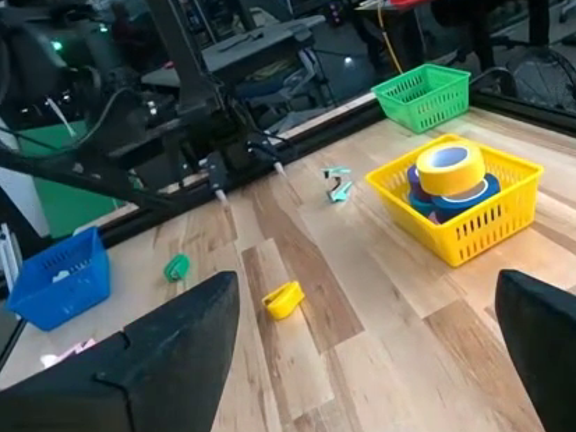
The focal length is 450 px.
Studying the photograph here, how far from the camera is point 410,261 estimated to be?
42.5 centimetres

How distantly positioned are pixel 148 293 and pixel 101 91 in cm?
25.2

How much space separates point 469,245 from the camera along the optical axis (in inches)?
14.91

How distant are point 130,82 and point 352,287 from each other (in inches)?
12.49

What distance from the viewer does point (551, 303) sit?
81 mm

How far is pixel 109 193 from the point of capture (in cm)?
74.6

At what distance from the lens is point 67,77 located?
17.27 inches

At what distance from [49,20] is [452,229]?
418 mm

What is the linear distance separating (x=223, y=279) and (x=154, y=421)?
3.8cm

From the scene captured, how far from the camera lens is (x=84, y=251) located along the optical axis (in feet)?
2.383

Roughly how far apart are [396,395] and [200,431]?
257mm

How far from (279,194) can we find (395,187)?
23.5cm

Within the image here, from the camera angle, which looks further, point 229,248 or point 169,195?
point 169,195

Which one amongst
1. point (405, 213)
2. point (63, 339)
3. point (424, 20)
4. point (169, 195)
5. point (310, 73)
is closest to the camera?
point (405, 213)

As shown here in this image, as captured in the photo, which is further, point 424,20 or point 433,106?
point 424,20

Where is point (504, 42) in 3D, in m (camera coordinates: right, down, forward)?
(1.503, -1.208, 2.990)

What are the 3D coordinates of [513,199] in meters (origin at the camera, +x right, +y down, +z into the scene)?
(0.192, -0.014, 0.367)

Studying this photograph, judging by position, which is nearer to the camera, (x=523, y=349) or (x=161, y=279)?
(x=523, y=349)

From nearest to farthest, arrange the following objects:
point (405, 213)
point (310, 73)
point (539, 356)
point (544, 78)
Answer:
point (539, 356)
point (405, 213)
point (544, 78)
point (310, 73)

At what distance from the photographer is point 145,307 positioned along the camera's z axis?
0.563 metres

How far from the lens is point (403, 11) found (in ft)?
7.970

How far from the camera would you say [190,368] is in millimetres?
80

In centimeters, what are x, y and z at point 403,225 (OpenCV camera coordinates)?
(12.1, 0.9, 46.1)
